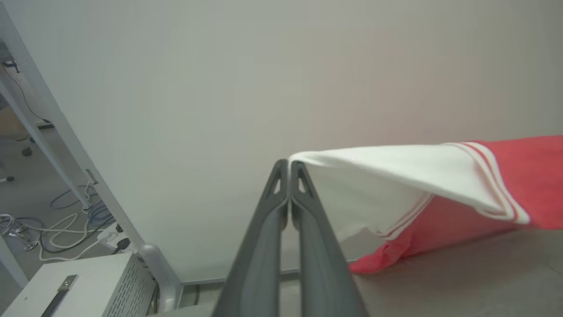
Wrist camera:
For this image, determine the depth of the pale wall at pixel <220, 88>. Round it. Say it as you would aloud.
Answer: thirty-one centimetres
